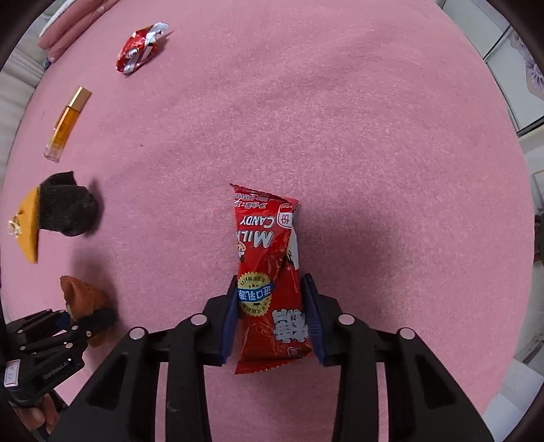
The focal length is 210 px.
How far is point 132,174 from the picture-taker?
0.14 meters

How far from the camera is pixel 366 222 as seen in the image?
114 millimetres

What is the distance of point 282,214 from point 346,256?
4.6 centimetres

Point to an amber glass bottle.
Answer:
[66,124]

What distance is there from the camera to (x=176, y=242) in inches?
5.15

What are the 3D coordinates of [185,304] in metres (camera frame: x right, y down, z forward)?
(-0.058, 0.052, 0.128)

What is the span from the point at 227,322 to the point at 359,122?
0.455 feet

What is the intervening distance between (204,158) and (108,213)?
0.11 meters

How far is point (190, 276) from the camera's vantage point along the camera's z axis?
12.8 centimetres

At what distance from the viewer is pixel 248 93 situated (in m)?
0.13

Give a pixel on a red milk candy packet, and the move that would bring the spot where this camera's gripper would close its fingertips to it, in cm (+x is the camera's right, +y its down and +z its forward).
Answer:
(268, 278), offset (-0.2, -1.2, -2.8)

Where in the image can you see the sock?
[81,295]

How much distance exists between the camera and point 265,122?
125 millimetres

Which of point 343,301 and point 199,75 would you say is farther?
point 199,75

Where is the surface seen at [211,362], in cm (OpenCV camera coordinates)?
(-2.2, 5.1, 6.5)

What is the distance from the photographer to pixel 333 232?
0.12 meters

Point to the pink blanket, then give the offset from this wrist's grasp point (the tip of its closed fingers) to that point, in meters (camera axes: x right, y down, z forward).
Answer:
(373,153), offset (0.064, -0.084, -0.014)

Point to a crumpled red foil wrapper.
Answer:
[139, 49]

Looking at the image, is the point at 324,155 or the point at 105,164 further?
the point at 105,164

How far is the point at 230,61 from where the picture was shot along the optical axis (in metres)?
0.13

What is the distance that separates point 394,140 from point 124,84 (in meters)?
0.28
